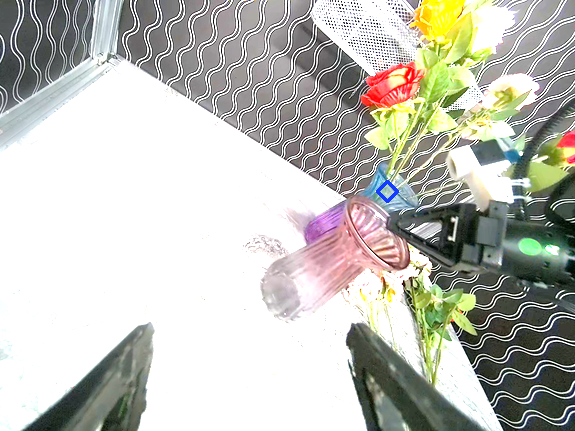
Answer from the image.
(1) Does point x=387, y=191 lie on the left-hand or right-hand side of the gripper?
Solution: right
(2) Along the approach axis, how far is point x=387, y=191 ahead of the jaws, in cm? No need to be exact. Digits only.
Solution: 33
